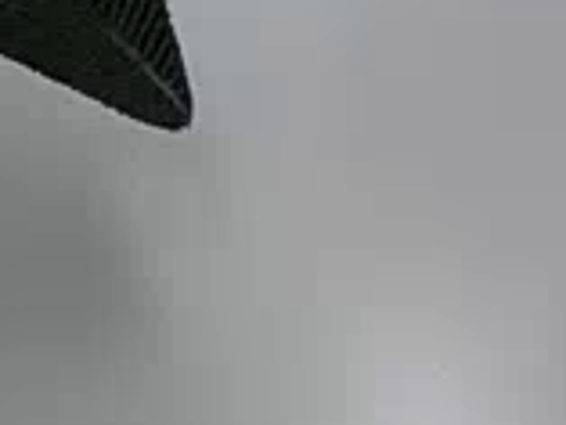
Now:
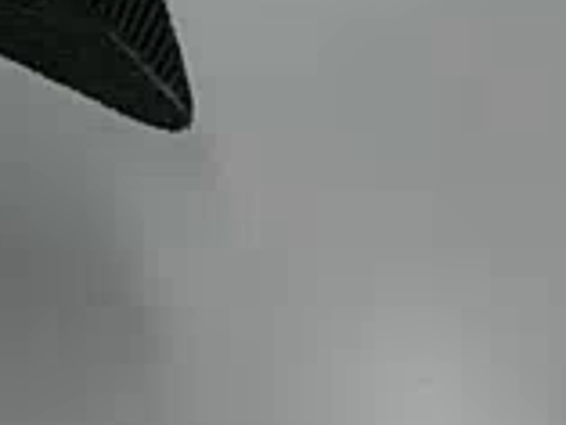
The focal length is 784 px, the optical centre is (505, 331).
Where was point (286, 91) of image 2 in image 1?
[238, 35]
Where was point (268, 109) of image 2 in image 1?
[219, 53]
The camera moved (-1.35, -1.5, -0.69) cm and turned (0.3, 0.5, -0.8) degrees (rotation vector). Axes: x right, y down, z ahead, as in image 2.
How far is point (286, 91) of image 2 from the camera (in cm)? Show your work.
Same point in image 1: (238, 35)
Lens distortion: small
With the camera's turn undone = (238, 35) rotated by (-0.3, -0.5, 0.8) degrees = (235, 35)
Shift in y = 35 - 91 = -56 px
Pixels from centre = 35 - 331 = -296 px
Depth = (focal length × move down - pixels from centre × move ahead) / shift = (784 × (-1.5) - (-296) × (-0.69)) / (-56) = (-1176 - 204.24) / (-56) = -1380.24 / (-56) = 24.6 cm
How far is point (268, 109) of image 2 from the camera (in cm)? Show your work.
Same point in image 1: (219, 53)
Lens distortion: small
With the camera's turn undone = (219, 53) rotated by (-0.3, -0.5, 0.8) degrees = (216, 53)
Shift in y = 53 - 109 = -56 px
Pixels from centre = 53 - 331 = -278 px
Depth = (focal length × move down - pixels from centre × move ahead) / shift = (784 × (-1.5) - (-278) × (-0.69)) / (-56) = (-1176 - 191.82) / (-56) = -1367.82 / (-56) = 24.4 cm
